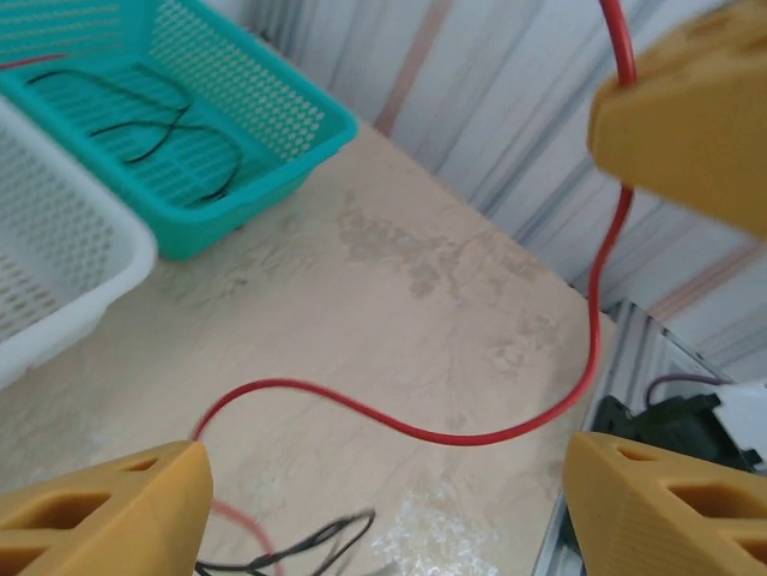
(1) Which direction and how far sideways to align the fingertips with the white basket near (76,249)?
A. right by 238 mm B. left by 238 mm
Solution: B
(2) What distance is the white basket from the camera at?
A. 359 mm B. 174 mm
Solution: A
